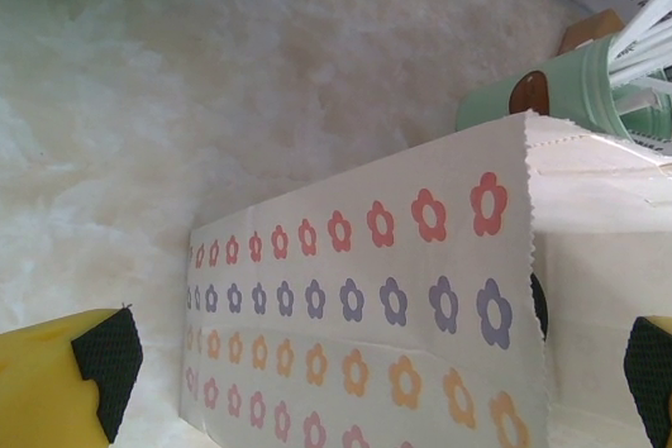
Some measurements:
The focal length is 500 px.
Operator: hand lined up w/ the paper bag near (362, 265) to within 1 centimetre?
Robot: no
